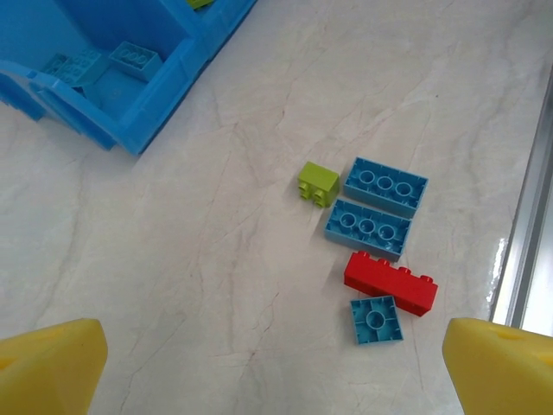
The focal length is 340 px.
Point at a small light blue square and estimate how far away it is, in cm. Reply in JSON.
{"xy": [376, 319], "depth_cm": 24.9}
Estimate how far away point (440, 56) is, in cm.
36.8
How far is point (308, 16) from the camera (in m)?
0.436
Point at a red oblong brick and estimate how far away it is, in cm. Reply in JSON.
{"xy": [389, 283], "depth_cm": 24.4}
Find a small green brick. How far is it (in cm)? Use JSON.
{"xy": [317, 181], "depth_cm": 29.1}
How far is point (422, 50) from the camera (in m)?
0.377
